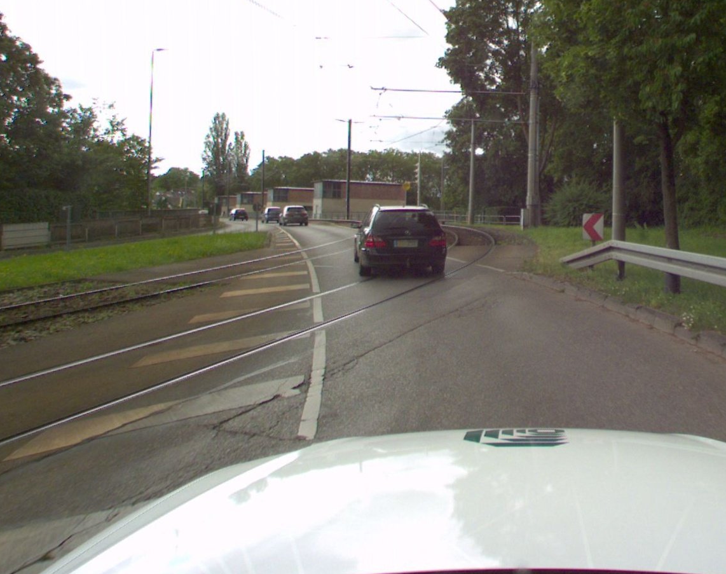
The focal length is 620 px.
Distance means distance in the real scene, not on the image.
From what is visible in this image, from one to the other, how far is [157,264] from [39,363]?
984 centimetres

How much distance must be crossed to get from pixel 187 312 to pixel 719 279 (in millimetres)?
7068

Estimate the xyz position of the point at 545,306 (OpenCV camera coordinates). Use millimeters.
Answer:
(2572, 300, 8348)

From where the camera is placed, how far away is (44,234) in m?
26.7

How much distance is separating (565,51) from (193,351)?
846 cm

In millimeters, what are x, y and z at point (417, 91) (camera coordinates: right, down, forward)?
(2930, -9876, 30903)

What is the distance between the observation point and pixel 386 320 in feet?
26.3

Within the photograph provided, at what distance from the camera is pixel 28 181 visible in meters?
28.6

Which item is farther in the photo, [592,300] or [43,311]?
[43,311]

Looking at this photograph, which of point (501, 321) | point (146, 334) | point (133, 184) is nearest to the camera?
point (501, 321)

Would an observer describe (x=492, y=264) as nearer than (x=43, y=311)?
No

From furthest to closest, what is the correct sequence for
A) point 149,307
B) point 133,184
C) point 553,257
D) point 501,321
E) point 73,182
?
point 133,184 > point 73,182 > point 553,257 > point 149,307 > point 501,321

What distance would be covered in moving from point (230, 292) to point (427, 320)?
4392 mm

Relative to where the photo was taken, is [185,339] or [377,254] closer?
[185,339]

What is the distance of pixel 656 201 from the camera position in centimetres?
3422

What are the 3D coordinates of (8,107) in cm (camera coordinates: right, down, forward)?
(-1271, -679, 2601)

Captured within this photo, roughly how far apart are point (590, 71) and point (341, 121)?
1974 inches

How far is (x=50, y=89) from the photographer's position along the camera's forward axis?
99.5ft

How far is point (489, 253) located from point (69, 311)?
1091 centimetres

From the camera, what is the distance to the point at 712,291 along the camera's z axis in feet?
22.7

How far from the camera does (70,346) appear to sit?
7.79m

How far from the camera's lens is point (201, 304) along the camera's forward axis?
33.5 ft

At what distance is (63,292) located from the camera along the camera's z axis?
12696 mm
